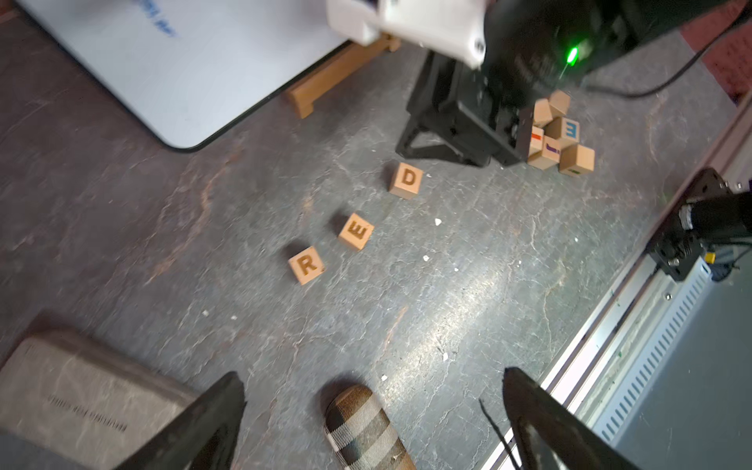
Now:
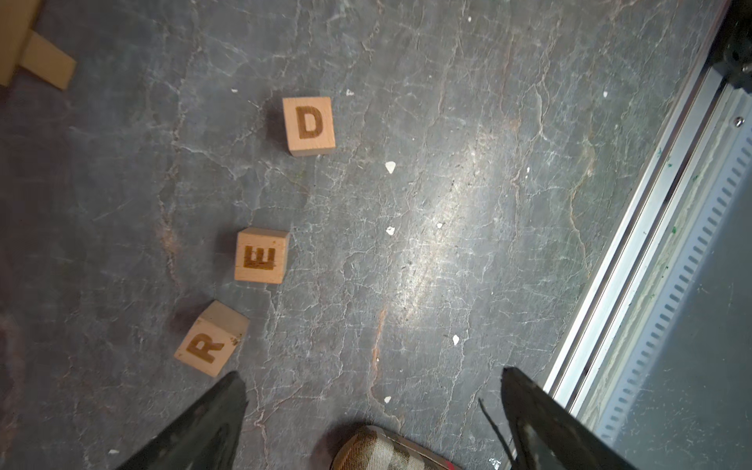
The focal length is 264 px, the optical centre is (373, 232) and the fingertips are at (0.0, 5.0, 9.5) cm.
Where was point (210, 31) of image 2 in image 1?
[374, 123]
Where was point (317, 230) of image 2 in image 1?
[385, 236]
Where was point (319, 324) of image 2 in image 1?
[362, 295]
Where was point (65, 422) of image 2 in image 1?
[194, 277]
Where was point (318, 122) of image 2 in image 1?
[413, 179]
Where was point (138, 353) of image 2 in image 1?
[256, 257]
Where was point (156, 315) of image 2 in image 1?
[278, 240]
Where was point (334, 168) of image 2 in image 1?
[407, 208]
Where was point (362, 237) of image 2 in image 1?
[408, 253]
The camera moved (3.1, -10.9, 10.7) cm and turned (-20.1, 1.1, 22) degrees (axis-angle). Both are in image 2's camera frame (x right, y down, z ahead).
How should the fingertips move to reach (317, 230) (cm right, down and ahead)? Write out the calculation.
Same point in image 1: (385, 236)
Lens distortion: small
Without the rotation = (385, 236) rotated by (20.1, -1.1, -22) degrees = (363, 138)
Disparity in y = 138 - 230 = -92 px
Pixels from centre = 138 - 232 = -94 px
Depth = (focal length · move down - pixels from centre · move ahead) / disparity = (264 · (-10.9) - (-94) · 10.7) / (-92) = (-2877.6 - (-1005.8)) / (-92) = -1871.8 / (-92) = 20.3 cm
Right of the camera = (x - centre x) · depth / focal length = (317 - 373) · 20.3 / 264 = -4.3 cm
Down from the camera = (y - centre y) · depth / focal length = (230 - 232) · 20.3 / 264 = -0.2 cm
From the fingertips = (right, down, depth) - fingertips = (-4.3, -0.2, 20.3) - (0.0, 5.0, 9.5) = (-4.3, -5.2, 10.8) cm
Between the fingers? no
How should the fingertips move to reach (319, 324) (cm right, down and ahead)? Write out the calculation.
Same point in image 1: (362, 295)
Lens distortion: small
Without the rotation = (362, 295) rotated by (20.1, -1.1, -22) degrees = (364, 204)
Disparity in y = 204 - 324 = -120 px
Pixels from centre = 204 - 232 = -28 px
Depth = (focal length · move down - pixels from centre · move ahead) / disparity = (264 · (-10.9) - (-28) · 10.7) / (-120) = (-2877.6 - (-299.6)) / (-120) = -2578 / (-120) = 21.5 cm
Right of the camera ≈ -4.4 cm
Down from the camera ≈ 6.9 cm
From the fingertips = (right, down, depth) - fingertips = (-4.4, 6.9, 21.5) - (0.0, 5.0, 9.5) = (-4.4, 1.9, 12.0) cm
Between the fingers? no
